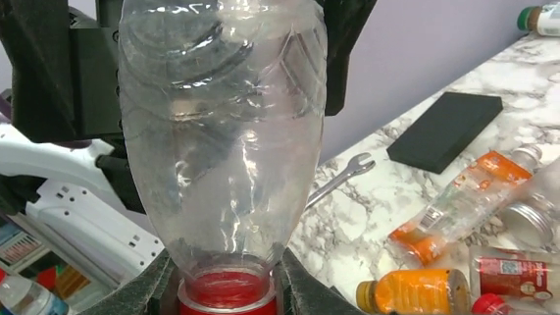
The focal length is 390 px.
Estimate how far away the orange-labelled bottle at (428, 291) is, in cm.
42.1
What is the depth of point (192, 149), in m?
0.099
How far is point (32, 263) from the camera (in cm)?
236.6
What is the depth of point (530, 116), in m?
0.566
